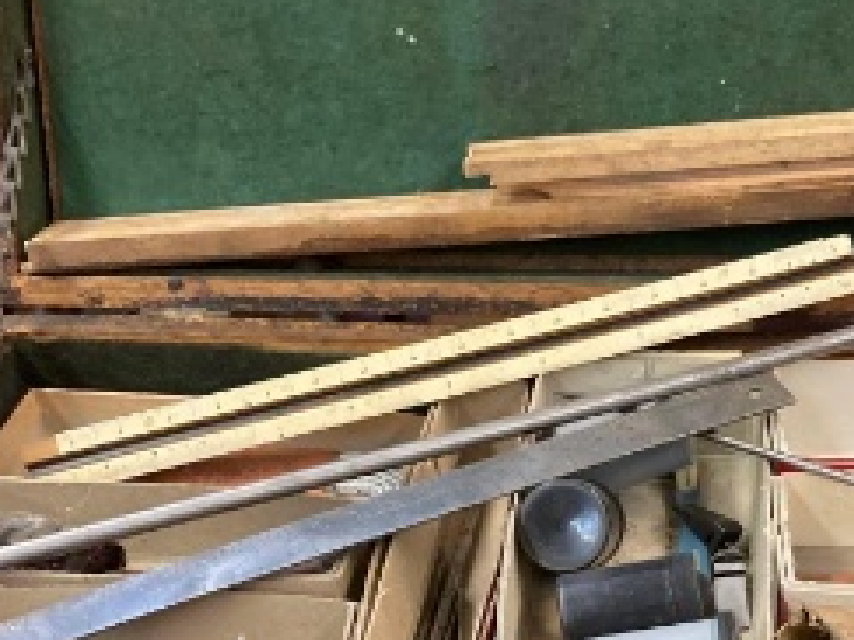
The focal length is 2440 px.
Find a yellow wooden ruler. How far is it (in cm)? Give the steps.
Location: (453, 365)
Opposite edges: (33, 470), (852, 267)
Size in the image = sqrt((852 - 33)**2 + (470 - 267)**2) = 844 px
Real size ~ 30.6 cm
Distance from the camera = focal length * real size / size in the image = 2440 * 30.6 / 844 = 88.5 cm
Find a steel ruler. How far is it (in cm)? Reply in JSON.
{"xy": [355, 526], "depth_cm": 80.8}
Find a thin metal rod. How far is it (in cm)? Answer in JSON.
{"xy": [474, 438], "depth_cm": 82.2}
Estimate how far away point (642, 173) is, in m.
0.90
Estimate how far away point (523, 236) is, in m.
0.91
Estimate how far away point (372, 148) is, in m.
0.93
